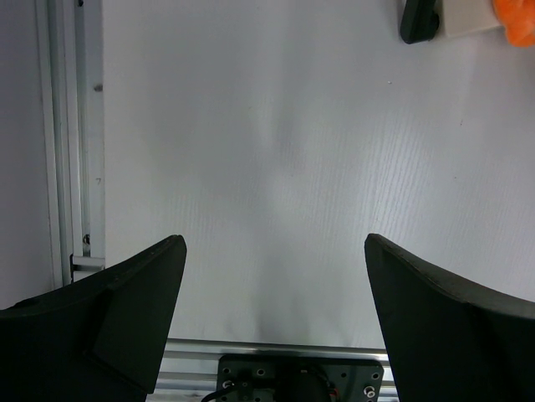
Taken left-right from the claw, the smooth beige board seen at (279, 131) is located 5 mm right.
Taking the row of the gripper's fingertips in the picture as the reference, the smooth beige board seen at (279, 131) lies above it.
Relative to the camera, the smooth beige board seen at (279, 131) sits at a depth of 319 mm.
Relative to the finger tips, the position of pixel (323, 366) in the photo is lower.
